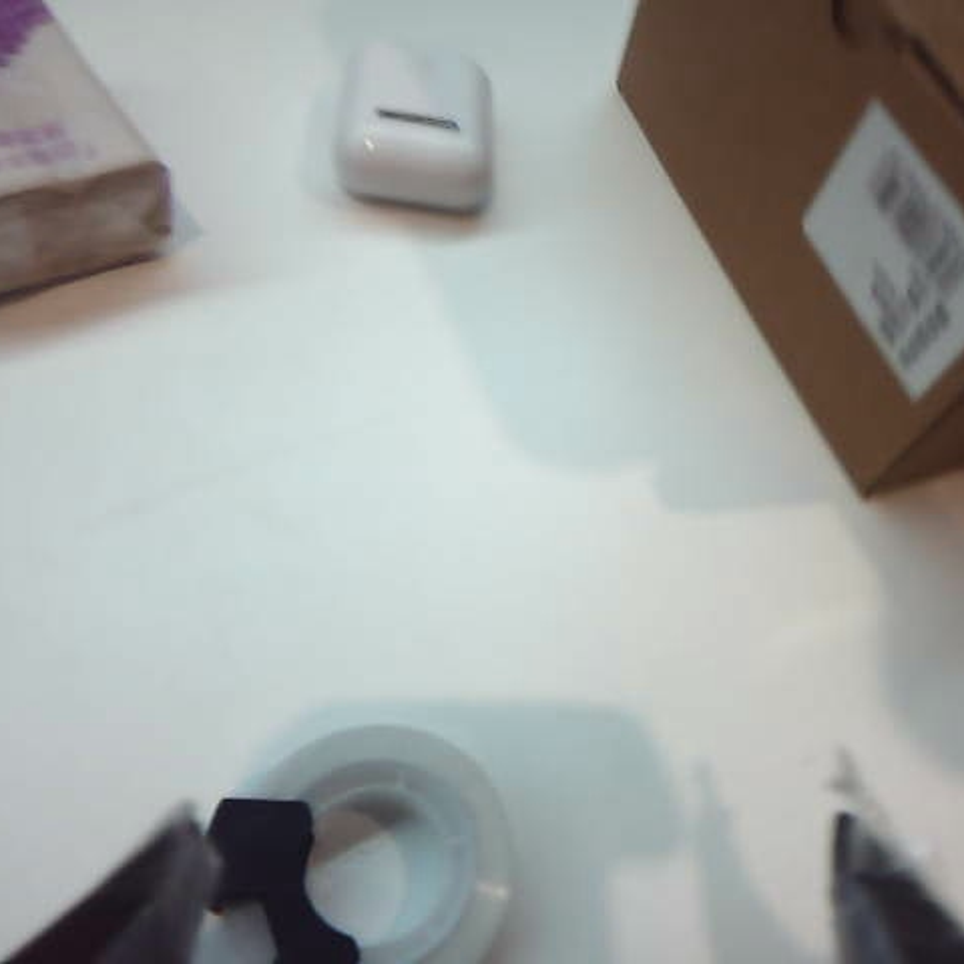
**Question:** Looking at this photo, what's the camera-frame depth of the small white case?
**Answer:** 9.3 inches.

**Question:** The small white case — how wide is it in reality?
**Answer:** 1.5 inches.

